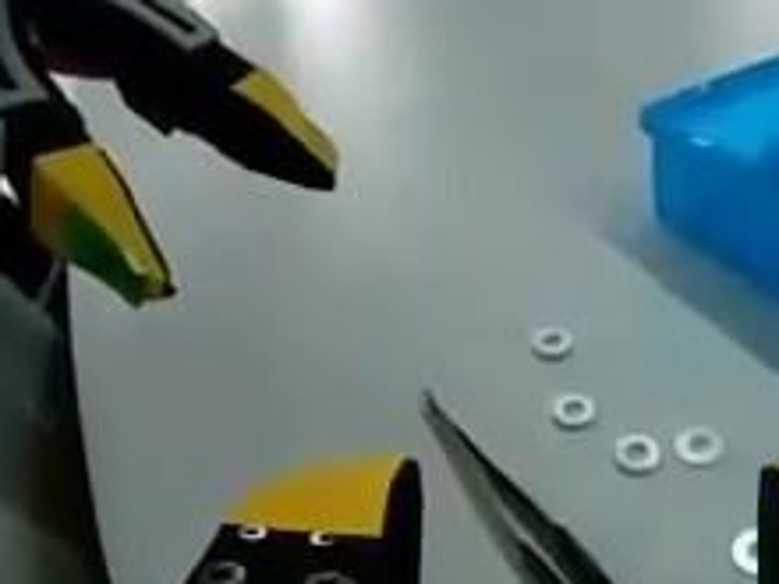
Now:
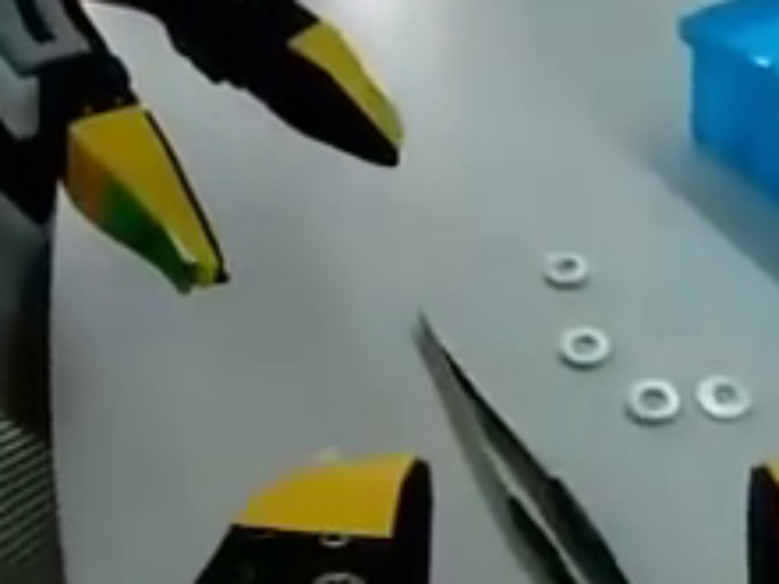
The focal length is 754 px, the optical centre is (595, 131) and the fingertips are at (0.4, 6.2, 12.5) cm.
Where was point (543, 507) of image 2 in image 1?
[549, 549]
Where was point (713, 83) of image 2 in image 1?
[671, 165]
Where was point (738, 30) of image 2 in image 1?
[694, 117]
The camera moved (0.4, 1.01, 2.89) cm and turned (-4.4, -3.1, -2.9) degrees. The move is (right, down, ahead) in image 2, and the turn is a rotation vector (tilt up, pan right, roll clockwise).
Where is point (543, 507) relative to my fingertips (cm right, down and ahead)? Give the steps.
Same point in image 1: (549, 549)
Lens distortion: too large to triangulate
Estimated depth ≈ 17.5 cm
Right of the camera ≈ -1.3 cm
Down from the camera ≈ 9.6 cm
Offset = (right, down, depth) - fingertips = (-1.3, 9.6, 17.5) - (0.4, 6.2, 12.5) = (-1.7, 3.4, 5.0) cm
Between the fingers? no
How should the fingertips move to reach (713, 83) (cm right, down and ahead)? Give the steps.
Same point in image 1: (671, 165)
Lens distortion: small
With the camera's turn undone = (671, 165) rotated by (4.4, 3.1, 2.9) degrees = (712, 112)
Parallax in y = 112 - 83 = 29 px
Pixels from centre = 112 - 131 = -19 px
Depth = (focal length × move down - pixels from centre × move ahead) / parallax = (754 × 1.01 - (-19) × 2.89) / 29 = (761.54 - (-54.91)) / 29 = 816.45 / 29 = 28.2 cm
Right of the camera = (x - centre x) × depth / focal length = (713 - 595) × 28.2 / 754 = 4.4 cm
Down from the camera = (y - centre y) × depth / focal length = (83 - 131) × 28.2 / 754 = -1.8 cm
Offset = (right, down, depth) - fingertips = (4.4, -1.8, 28.2) - (0.4, 6.2, 12.5) = (4.0, -8.0, 15.7) cm
Between the fingers? no
